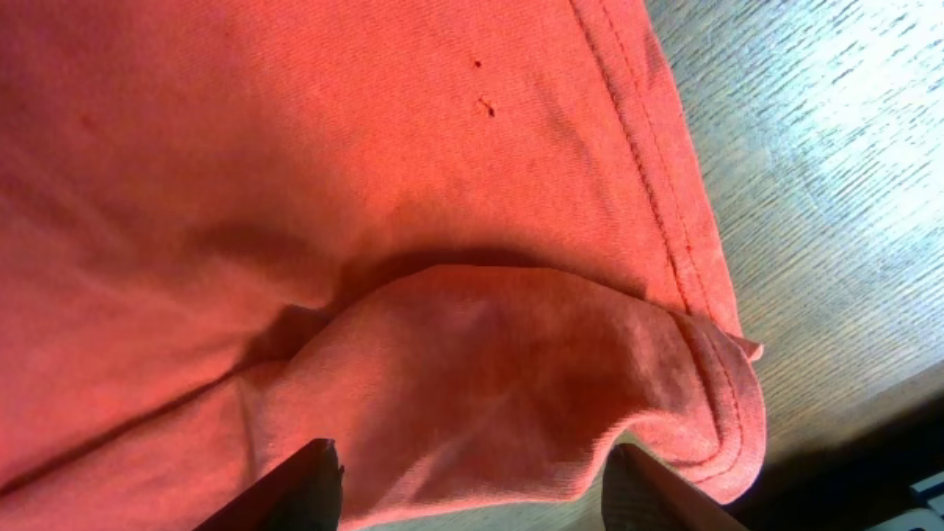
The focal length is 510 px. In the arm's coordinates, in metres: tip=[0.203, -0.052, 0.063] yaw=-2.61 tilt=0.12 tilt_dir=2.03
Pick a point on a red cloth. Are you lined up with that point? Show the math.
Red cloth: pixel (251, 154)
Going straight down, the gripper lands at: (474, 300)
Offset right in the picture ≈ -0.061 m
Offset up in the picture ≈ 0.037 m
Picture right, in the arm's axes = (cos(yaw), sin(yaw)) = (cos(-2.61), sin(-2.61)) = (-0.862, -0.507)
Picture up, in the arm's axes = (-sin(yaw), cos(yaw)) = (0.507, -0.862)
Move = offset right * picture right + offset up * picture up = -0.061 * (-0.862, -0.507) + 0.037 * (0.507, -0.862) = (0.071, -0.001) m
New position = tip + move = (0.203, -0.052) + (0.071, -0.001) = (0.274, -0.053) m
Distance to move = sqrt(0.071^2 + (-0.001)^2) = 0.071 m
Lined up (within 0.02 m)? 0.071 >= 0.02, so no
